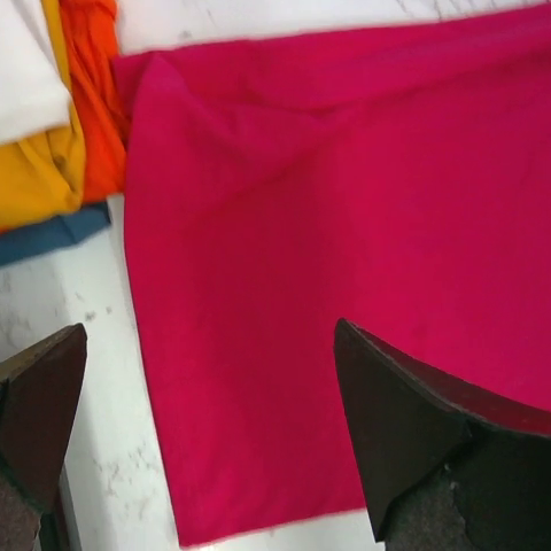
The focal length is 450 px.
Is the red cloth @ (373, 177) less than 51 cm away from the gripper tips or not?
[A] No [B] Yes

[B]

